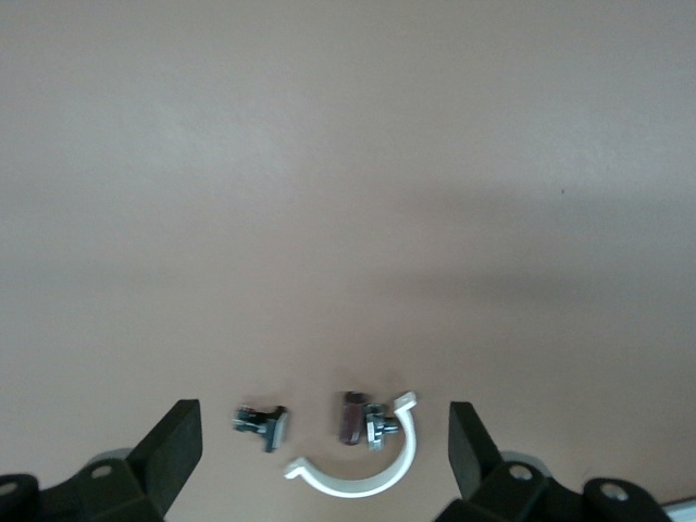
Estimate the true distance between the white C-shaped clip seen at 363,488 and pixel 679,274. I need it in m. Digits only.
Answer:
0.478
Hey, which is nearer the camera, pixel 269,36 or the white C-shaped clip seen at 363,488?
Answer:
pixel 269,36
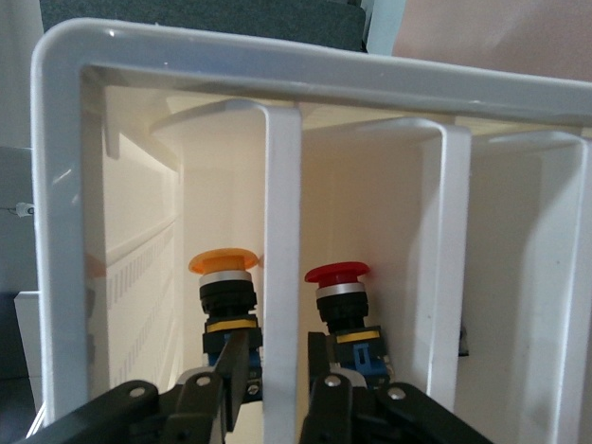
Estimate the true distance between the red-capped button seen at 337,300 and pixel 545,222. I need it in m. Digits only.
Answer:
0.109
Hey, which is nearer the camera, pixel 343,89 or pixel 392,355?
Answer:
pixel 343,89
